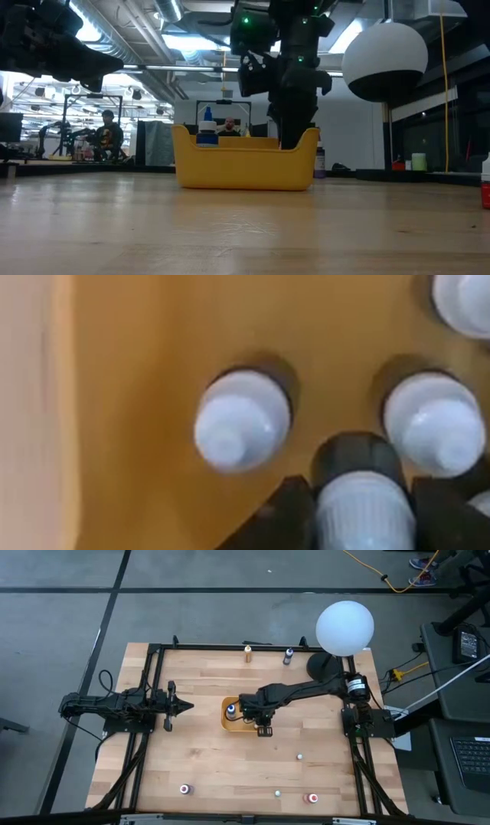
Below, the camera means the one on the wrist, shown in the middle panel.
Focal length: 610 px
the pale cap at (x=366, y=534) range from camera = 87mm
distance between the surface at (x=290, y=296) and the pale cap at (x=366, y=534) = 68mm
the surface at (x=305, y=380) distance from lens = 142mm
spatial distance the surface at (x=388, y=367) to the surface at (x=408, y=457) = 32mm
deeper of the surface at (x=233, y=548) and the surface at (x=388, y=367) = the surface at (x=388, y=367)
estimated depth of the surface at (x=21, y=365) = 152mm
